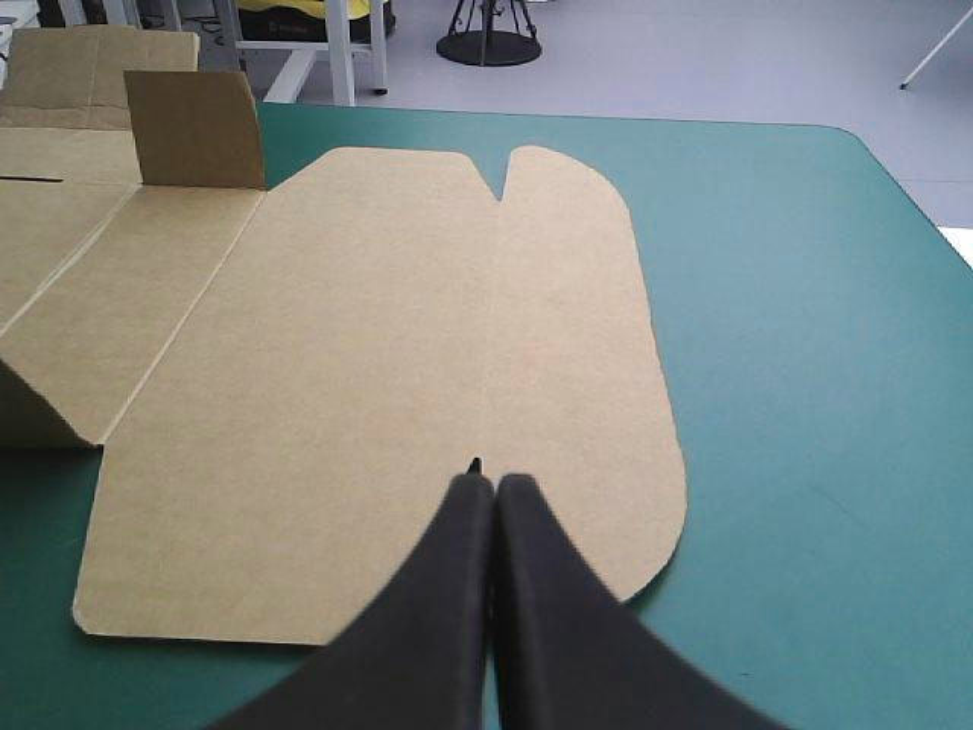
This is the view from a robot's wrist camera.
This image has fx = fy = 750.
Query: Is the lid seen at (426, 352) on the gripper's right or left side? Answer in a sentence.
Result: To line up with the lid seen at (426, 352), the gripper must shift left.
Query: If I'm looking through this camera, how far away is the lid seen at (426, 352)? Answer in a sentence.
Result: From the lens, the lid seen at (426, 352) is about 42.0 centimetres away.
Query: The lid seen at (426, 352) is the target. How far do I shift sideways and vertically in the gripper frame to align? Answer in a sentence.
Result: The sideways and vertical offset from the gripper's axis to the lid seen at (426, 352) is 3.5 centimetres to the left and 8.7 centimetres down.
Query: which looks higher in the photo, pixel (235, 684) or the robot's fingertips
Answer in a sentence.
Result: The robot's fingertips are higher in the photo.
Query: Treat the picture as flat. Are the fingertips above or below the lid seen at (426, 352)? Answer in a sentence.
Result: The fingertips appear below the lid seen at (426, 352) in the picture.
